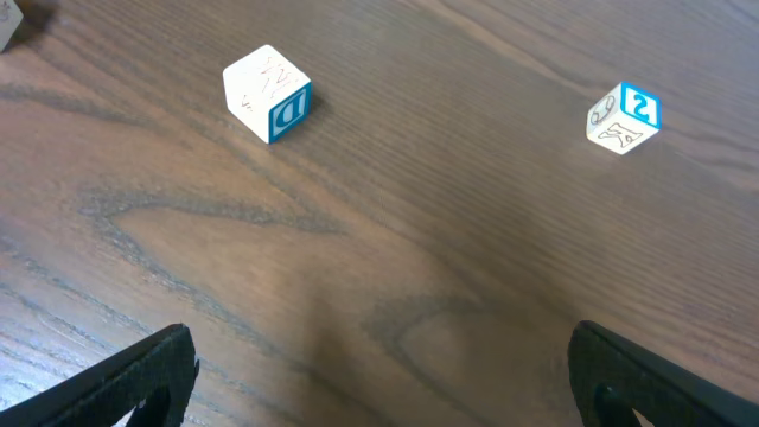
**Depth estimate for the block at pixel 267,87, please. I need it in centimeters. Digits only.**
17.7

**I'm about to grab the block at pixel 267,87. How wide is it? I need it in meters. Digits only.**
0.042

